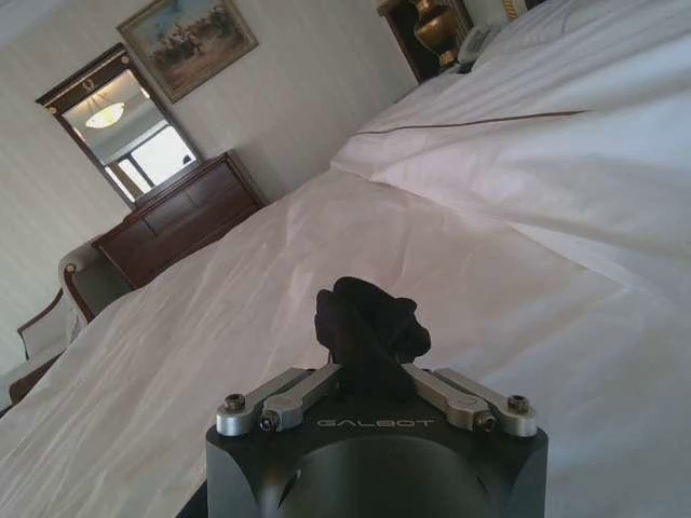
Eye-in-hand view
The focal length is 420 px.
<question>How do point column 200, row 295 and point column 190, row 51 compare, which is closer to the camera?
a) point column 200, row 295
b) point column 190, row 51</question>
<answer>a</answer>
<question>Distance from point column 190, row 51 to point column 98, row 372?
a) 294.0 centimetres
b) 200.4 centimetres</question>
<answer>a</answer>
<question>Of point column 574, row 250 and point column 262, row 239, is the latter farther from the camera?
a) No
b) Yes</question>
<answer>b</answer>
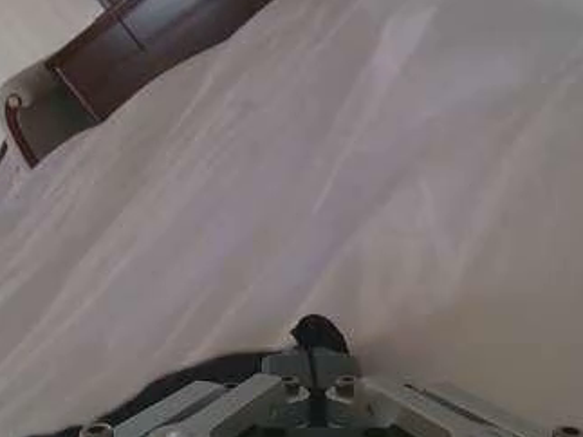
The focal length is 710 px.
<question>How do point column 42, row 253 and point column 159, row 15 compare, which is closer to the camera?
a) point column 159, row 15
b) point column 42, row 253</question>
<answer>b</answer>
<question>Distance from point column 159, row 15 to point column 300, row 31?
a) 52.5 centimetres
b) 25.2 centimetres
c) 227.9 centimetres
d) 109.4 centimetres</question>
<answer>c</answer>
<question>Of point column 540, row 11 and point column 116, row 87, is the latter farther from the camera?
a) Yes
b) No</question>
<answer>a</answer>
